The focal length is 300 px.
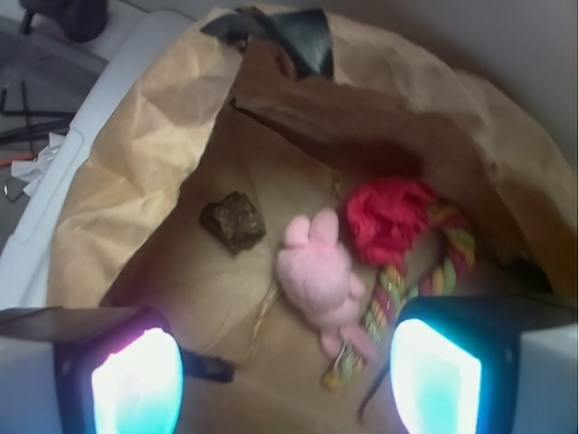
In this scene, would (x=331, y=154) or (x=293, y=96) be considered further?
(x=331, y=154)

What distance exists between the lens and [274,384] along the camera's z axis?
0.203 m

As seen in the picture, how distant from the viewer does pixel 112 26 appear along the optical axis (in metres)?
0.241

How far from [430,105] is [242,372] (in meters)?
0.189

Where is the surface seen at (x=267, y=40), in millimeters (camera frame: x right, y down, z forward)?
(-2, -53, 85)

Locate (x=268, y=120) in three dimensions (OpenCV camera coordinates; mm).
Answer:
(-5, -71, 208)

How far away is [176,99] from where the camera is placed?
0.284 feet

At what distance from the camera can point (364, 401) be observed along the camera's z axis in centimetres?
21.0

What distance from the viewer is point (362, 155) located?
8.17 inches

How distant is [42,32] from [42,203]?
6.73 inches

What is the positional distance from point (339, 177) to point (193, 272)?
121 millimetres

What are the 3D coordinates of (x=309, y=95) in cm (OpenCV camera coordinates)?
(2.0, -7.1, 16.6)

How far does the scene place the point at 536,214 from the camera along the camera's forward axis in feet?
0.496

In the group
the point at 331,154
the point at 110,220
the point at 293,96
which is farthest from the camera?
the point at 331,154

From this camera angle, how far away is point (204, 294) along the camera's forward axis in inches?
7.89

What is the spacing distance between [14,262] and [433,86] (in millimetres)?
269

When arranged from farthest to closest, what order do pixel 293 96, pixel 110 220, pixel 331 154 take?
pixel 331 154 → pixel 293 96 → pixel 110 220

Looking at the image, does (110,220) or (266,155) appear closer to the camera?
(110,220)

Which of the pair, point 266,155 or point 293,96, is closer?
point 293,96

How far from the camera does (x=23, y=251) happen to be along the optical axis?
0.197 metres

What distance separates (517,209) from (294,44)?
0.161 m

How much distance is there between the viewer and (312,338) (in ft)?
0.691

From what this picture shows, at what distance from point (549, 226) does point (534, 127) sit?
0.066 meters
